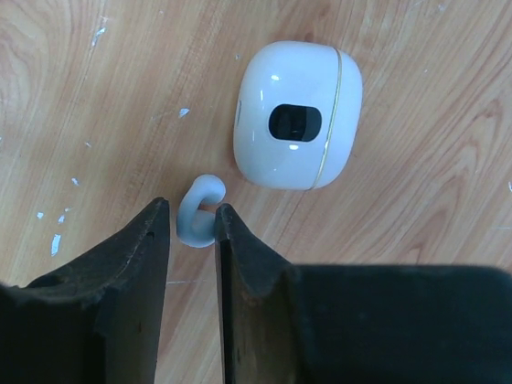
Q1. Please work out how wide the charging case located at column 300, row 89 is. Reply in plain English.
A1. 44 mm

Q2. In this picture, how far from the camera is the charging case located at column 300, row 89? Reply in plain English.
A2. Depth: 131 mm.

